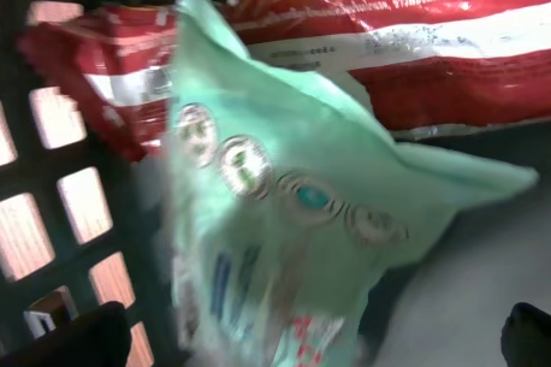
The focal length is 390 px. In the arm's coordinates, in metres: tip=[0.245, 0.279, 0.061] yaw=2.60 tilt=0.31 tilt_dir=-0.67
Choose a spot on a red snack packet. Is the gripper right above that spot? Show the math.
Red snack packet: pixel (101, 53)
Spot straight below the gripper: (314, 315)
Gap right in the picture: about -0.071 m
Gap up in the picture: about 0.059 m
Picture right, in the arm's axes = (cos(yaw), sin(yaw)) = (cos(2.60), sin(2.60)) = (-0.857, 0.516)
Picture up, in the arm's axes = (-sin(yaw), cos(yaw)) = (-0.516, -0.857)
Move = gap right * picture right + gap up * picture up = -0.071 * (-0.857, 0.516) + 0.059 * (-0.516, -0.857) = (0.030, -0.087) m
New position = tip + move = (0.245, 0.279) + (0.030, -0.087) = (0.275, 0.192) m
Distance to move = sqrt(0.030^2 + (-0.087)^2) = 0.092 m
Lined up (within 0.02 m)? 0.092 >= 0.02, so no
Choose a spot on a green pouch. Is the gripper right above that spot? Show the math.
Green pouch: pixel (315, 203)
Spot straight below the gripper: (314, 315)
Gap right in the picture: about 0.001 m
Gap up in the picture: about 0.032 m
Picture right, in the arm's axes = (cos(yaw), sin(yaw)) = (cos(2.60), sin(2.60)) = (-0.857, 0.516)
Picture up, in the arm's axes = (-sin(yaw), cos(yaw)) = (-0.516, -0.857)
Move = gap right * picture right + gap up * picture up = 0.001 * (-0.857, 0.516) + 0.032 * (-0.516, -0.857) = (-0.017, -0.027) m
New position = tip + move = (0.245, 0.279) + (-0.017, -0.027) = (0.228, 0.252) m
Distance to move = sqrt((-0.017)^2 + (-0.027)^2) = 0.032 m
Lined up (within 0.02 m)? 0.032 >= 0.02, so no
